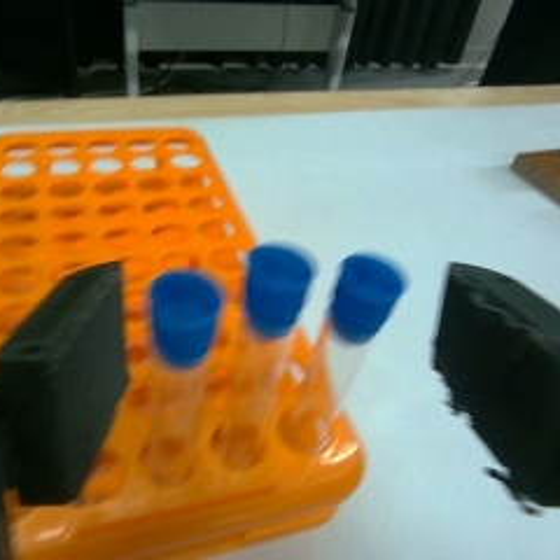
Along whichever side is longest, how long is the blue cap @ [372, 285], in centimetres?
Approx. 2.2cm
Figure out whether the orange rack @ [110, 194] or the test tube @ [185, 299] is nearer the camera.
The test tube
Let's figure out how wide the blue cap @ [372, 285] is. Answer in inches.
Approx. 0.6in
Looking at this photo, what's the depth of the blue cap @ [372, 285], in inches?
Approx. 4.8in
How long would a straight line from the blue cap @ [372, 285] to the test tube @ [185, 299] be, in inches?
Approx. 1.8in
